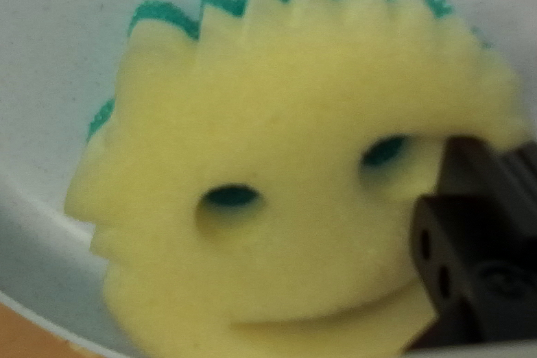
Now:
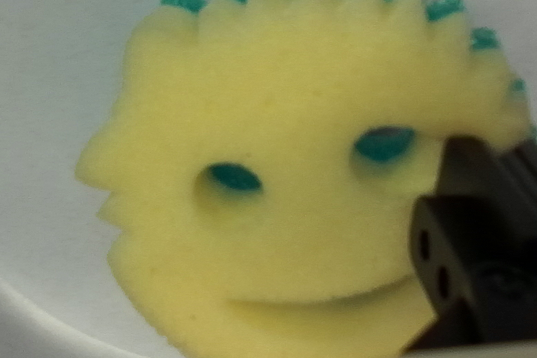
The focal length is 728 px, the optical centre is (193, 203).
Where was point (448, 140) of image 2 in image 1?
on the gripper
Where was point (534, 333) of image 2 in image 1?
on the gripper
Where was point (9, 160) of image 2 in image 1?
out of view
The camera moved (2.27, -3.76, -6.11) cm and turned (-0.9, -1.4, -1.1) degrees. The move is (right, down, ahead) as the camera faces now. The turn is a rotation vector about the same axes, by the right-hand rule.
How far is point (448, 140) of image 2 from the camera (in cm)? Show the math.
Match in image 1: it moves with the camera, so can't triangulate
Depth ≈ 14.8 cm
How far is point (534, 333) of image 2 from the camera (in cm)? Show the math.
Match in image 1: it moves with the camera, so can't triangulate
Depth ≈ 10.0 cm
